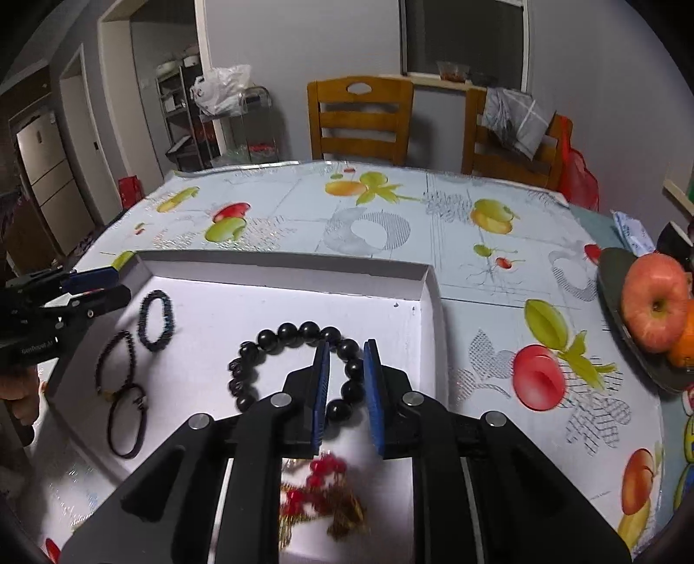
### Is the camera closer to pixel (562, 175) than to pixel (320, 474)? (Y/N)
N

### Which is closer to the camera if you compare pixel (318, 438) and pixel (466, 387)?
Pixel (318, 438), I think.

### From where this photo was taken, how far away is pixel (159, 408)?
Estimated at 14.2 centimetres.

